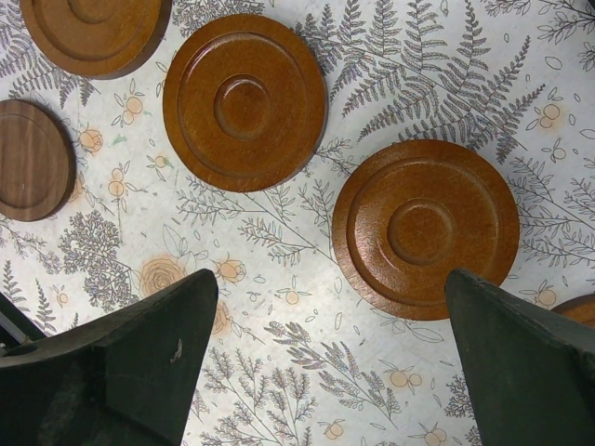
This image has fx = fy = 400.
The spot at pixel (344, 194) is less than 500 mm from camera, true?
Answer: Yes.
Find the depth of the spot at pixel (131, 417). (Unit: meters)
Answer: Roughly 0.090 m from the viewpoint.
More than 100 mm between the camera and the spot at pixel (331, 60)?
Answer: Yes.
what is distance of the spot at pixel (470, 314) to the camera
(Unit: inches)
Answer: Roughly 4.6 in from the viewpoint.
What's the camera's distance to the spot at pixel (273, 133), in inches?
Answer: About 10.1 in.
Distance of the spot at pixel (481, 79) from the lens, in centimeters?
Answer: Its depth is about 22.6 cm.
